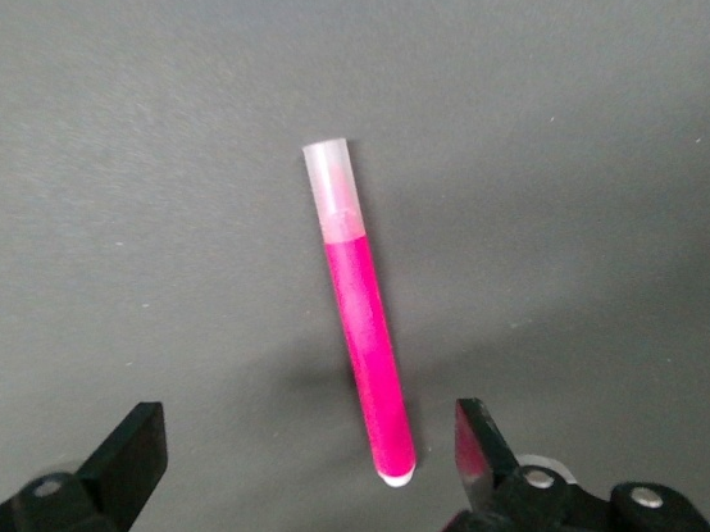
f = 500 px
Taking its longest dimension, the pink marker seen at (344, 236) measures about 13.5 centimetres.
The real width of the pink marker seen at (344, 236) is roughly 1.6 centimetres.
